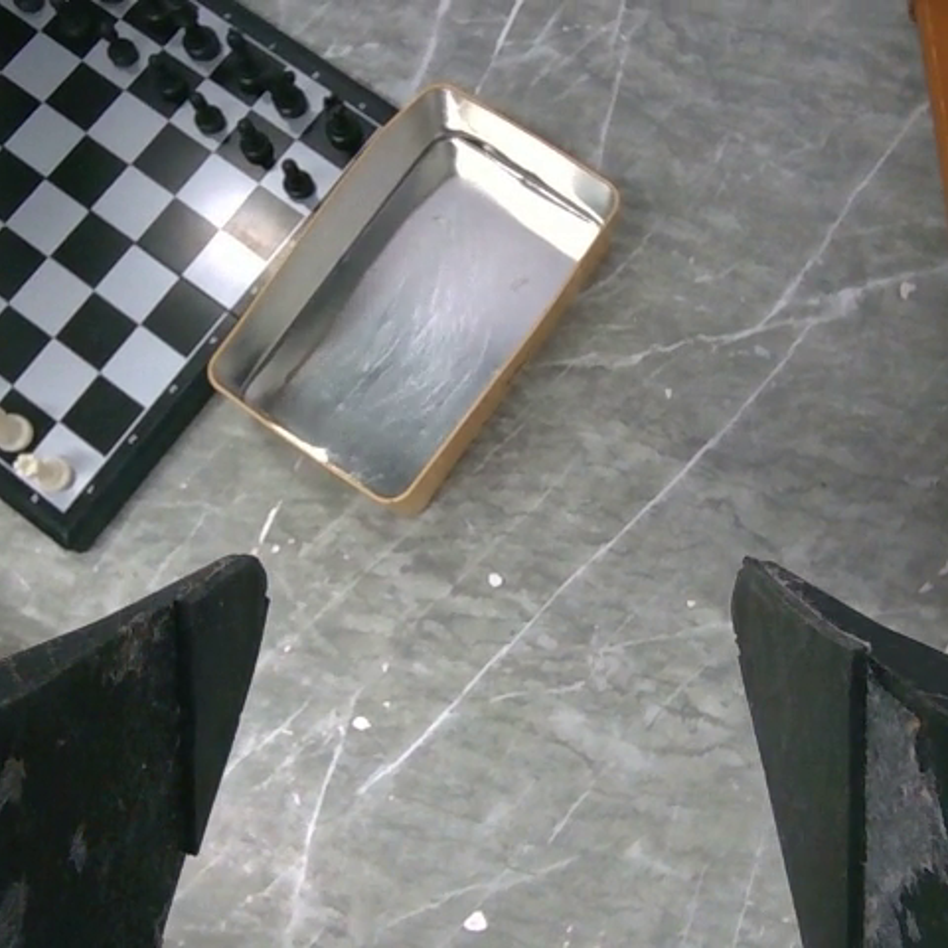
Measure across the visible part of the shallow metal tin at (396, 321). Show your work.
Actual size ~ 19.6 cm
Edges: (305, 451), (529, 133)
Size in the image = sqrt((529 - 305)**2 + (451 - 133)**2) = 389 px
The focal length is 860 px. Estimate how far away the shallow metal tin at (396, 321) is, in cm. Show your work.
Depth = focal length * actual size / size in the image = 860 * 19.6 / 389 = 43.3 cm
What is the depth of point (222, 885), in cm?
40.2
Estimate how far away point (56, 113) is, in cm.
45.8
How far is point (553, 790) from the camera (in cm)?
40.9
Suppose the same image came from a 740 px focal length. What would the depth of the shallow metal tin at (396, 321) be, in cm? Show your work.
Depth = focal length * actual size / size in the image = 740 * 19.6 / 389 = 37.3 cm
